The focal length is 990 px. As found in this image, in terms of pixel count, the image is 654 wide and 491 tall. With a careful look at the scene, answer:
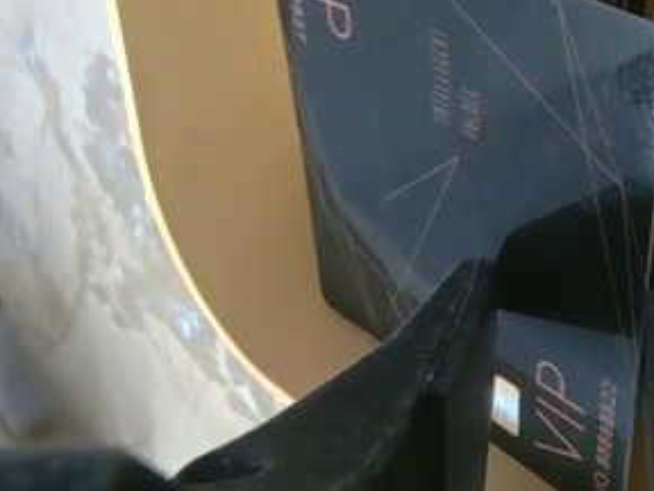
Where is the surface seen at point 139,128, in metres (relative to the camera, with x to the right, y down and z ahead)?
(-0.032, -0.021, 0.190)

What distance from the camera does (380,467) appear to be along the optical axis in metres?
0.076

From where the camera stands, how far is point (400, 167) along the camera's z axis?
0.160 metres

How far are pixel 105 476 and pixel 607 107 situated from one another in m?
0.095

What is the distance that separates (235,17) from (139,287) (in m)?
0.195

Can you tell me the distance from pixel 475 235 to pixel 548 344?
2.0cm

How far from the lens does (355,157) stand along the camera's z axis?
6.67 inches

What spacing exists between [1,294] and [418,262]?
0.391m

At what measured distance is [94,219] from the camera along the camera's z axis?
0.371m

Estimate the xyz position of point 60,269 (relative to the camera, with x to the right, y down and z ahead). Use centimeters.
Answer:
(-10.1, 0.8, 42.9)

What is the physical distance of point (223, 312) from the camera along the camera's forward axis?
0.198 metres

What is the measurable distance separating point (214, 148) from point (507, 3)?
3.23 inches

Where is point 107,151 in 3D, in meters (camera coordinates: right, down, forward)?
(-0.066, -0.030, 0.335)

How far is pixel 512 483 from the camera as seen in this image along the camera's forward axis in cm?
16.0

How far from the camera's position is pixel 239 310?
0.198 m

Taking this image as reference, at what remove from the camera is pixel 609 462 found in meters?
0.146

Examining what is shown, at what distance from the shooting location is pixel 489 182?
14.3cm
